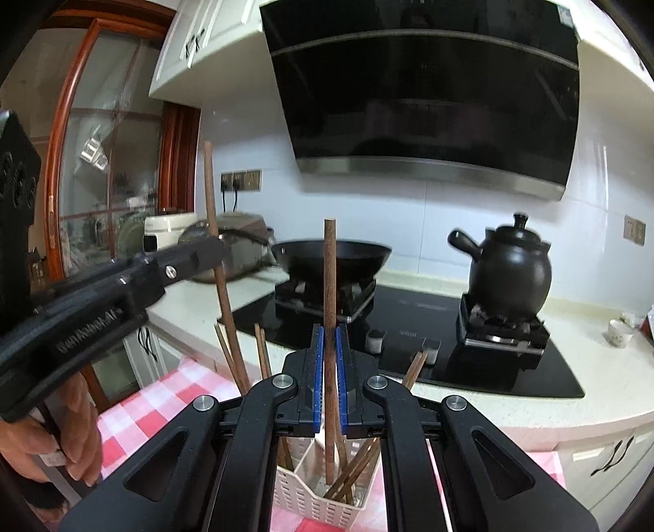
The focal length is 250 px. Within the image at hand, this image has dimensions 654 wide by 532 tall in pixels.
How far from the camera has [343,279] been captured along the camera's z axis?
561 mm

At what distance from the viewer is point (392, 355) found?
0.44 meters

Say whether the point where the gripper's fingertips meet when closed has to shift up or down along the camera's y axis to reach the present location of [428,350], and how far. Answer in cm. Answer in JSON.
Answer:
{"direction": "down", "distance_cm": 9.9}

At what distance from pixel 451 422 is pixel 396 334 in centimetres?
47.5

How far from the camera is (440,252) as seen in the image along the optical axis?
797 mm

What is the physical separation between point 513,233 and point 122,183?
1.54 meters

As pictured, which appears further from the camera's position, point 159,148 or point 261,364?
point 159,148

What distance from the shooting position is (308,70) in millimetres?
564

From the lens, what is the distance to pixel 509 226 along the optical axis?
43.8cm

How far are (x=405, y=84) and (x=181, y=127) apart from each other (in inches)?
48.33

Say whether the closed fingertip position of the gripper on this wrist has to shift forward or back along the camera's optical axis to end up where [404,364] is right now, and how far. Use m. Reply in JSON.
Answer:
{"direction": "forward", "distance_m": 0.281}

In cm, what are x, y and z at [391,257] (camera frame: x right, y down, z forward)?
(22.2, -4.6, 87.2)

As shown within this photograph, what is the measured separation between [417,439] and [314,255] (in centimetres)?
68.0

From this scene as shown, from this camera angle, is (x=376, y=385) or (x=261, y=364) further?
(x=261, y=364)

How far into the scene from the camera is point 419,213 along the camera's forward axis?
0.80 meters

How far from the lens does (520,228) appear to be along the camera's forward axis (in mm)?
417

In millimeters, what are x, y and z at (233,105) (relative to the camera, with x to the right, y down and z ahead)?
(-475, -823, 995)

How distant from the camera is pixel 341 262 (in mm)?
515

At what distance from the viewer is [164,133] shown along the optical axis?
101.9 cm

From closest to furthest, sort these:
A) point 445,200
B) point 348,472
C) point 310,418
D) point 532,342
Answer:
point 310,418, point 348,472, point 532,342, point 445,200

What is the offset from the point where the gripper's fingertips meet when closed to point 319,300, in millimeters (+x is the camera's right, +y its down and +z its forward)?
(-23, 35, 475)

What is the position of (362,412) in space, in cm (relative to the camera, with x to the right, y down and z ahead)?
(1.1, 4.5, 7.0)

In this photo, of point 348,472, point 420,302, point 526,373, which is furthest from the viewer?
point 420,302

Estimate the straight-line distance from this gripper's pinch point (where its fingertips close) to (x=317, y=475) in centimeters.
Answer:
25.4

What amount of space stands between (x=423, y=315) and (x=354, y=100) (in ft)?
2.03

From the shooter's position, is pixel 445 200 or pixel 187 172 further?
pixel 187 172

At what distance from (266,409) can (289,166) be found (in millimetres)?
1009
